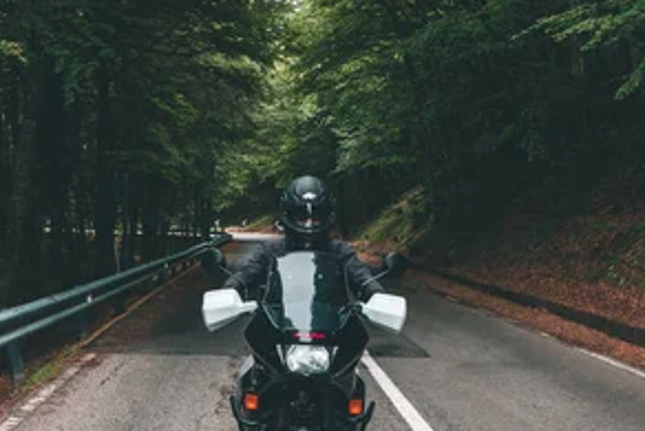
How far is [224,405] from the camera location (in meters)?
6.91

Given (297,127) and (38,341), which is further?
(297,127)

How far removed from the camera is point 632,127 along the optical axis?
21.5m

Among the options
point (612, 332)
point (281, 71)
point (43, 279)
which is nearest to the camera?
point (612, 332)

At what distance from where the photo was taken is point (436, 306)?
50.6 ft

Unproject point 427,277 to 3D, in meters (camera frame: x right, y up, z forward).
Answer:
(3.30, -2.00, 22.74)

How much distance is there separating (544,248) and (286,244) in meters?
15.5

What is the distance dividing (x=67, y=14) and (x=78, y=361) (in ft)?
18.1

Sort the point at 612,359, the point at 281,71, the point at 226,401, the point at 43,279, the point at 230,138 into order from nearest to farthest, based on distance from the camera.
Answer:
the point at 226,401 < the point at 612,359 < the point at 43,279 < the point at 230,138 < the point at 281,71

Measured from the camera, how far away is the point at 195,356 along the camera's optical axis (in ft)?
31.2

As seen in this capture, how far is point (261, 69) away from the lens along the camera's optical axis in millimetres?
18376

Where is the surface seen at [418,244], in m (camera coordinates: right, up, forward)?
(3.87, -1.23, 29.27)

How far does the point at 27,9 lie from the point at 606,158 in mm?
16260

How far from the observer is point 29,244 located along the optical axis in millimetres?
18422

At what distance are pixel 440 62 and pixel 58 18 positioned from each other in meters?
11.1

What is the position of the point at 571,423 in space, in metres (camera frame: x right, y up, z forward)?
(2.27, -1.91, 6.45)

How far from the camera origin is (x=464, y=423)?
20.9ft

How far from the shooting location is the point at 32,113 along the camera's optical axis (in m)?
13.5

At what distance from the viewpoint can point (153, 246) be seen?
102 feet

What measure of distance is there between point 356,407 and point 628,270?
11890 mm

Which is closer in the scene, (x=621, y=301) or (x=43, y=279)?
(x=621, y=301)

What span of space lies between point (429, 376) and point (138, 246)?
35.5m

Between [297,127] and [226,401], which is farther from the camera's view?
[297,127]
